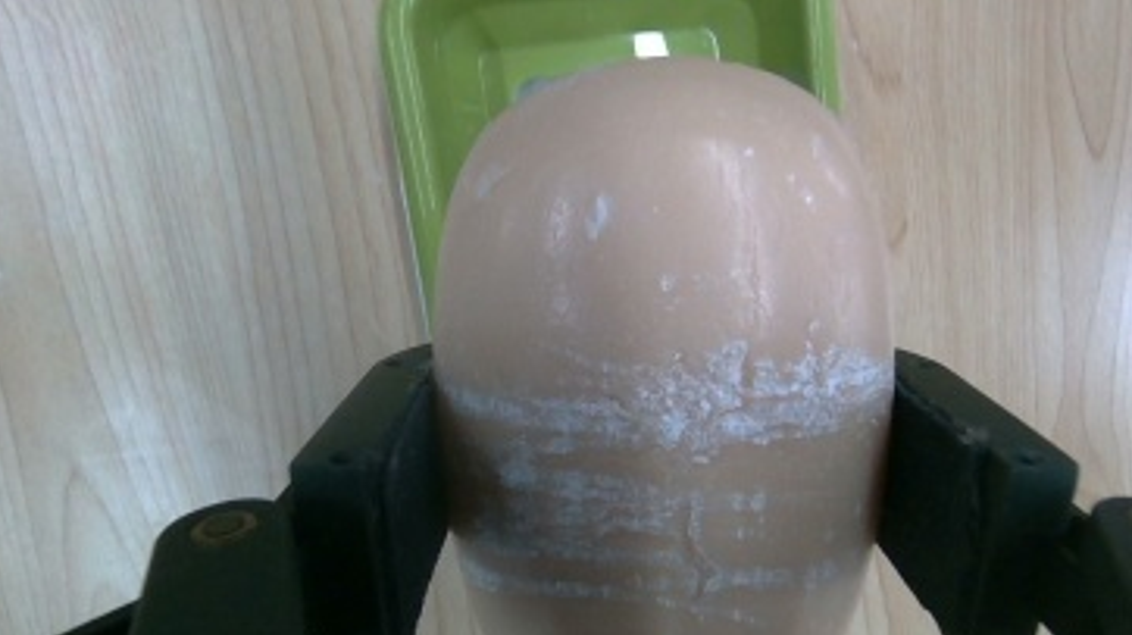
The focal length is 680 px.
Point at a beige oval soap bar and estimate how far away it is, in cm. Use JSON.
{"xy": [664, 345], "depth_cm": 6.4}
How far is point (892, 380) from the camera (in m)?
0.08
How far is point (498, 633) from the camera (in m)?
0.08
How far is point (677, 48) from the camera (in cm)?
15.2
